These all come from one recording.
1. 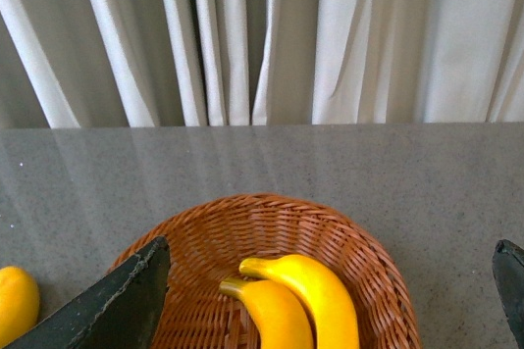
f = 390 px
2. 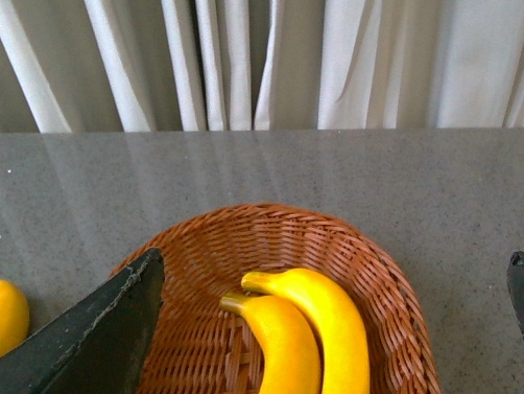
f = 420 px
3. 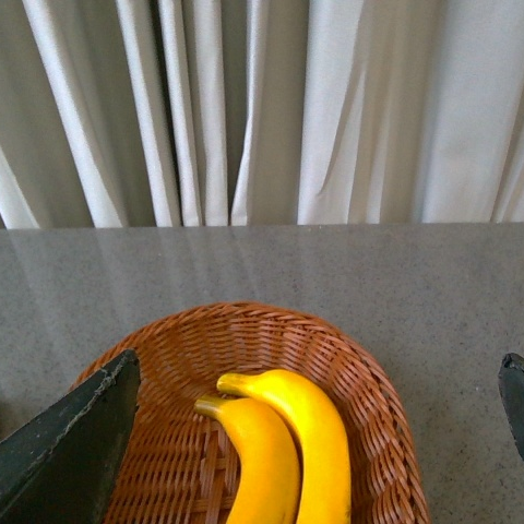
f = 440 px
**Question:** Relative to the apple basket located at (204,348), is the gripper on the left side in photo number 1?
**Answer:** No.

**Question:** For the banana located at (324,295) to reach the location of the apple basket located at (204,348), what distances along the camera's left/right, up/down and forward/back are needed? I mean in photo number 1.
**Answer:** Left by 9.5 cm, down by 4.5 cm, forward by 0.5 cm.

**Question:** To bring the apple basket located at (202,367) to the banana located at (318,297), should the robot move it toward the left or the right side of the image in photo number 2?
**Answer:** Right.

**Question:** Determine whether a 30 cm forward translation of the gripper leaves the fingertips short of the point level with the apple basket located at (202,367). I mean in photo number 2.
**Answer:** No.

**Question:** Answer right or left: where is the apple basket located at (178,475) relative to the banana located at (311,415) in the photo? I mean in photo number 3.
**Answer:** Left.

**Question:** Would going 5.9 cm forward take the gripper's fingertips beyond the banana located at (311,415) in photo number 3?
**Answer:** No.

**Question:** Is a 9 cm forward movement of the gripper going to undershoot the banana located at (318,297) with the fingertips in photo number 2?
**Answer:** Yes.

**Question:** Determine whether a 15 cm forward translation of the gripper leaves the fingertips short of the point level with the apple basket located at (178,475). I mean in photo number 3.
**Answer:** No.

